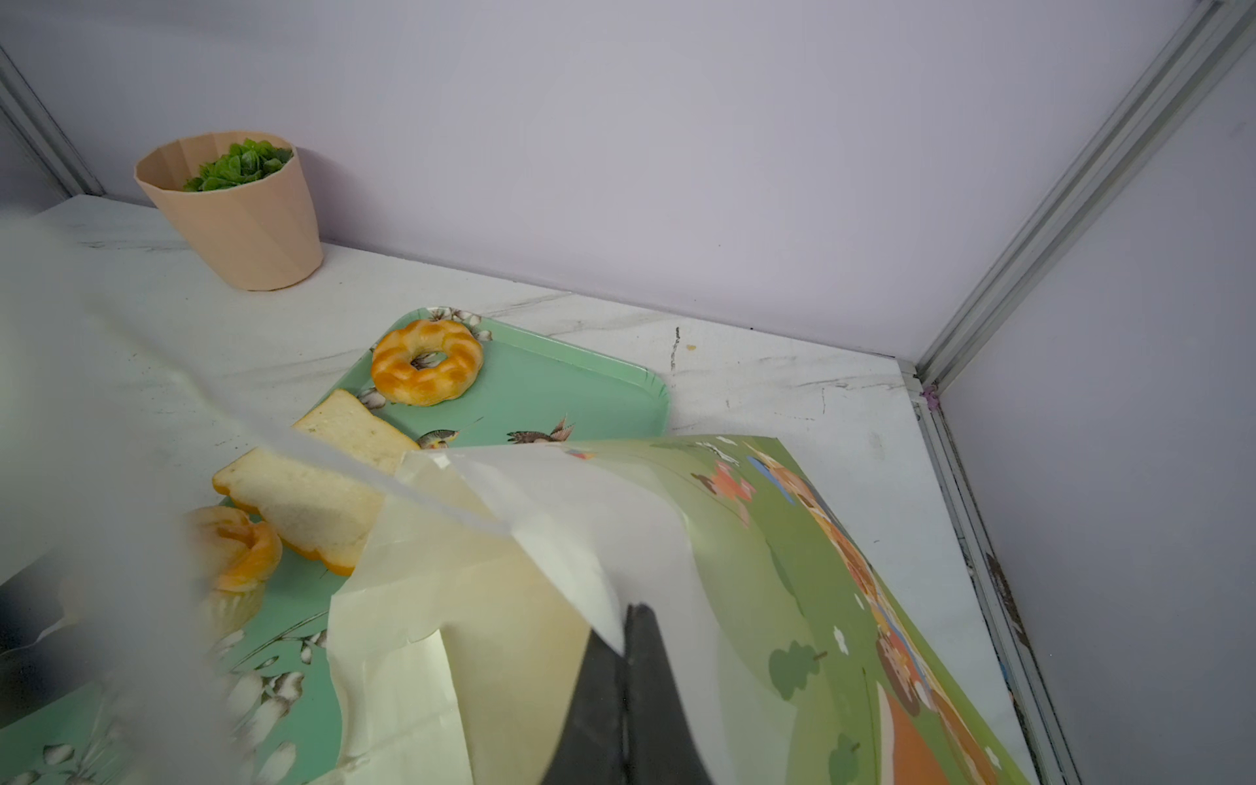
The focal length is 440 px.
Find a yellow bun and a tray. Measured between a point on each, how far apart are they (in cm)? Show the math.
Yellow bun: at (407, 385), depth ~ 41.1 cm
Tray: at (551, 390), depth ~ 45.5 cm
Offset across the image ~ 12.7 cm
Depth offset = 45.5 - 41.1 = 4.4 cm
Distance = sqrt(offset across the image**2 + depth offset**2) = sqrt(12.7**2 + 4.4**2) = 13.4 cm
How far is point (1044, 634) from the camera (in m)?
0.381
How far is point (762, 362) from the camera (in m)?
0.519
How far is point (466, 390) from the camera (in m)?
0.436
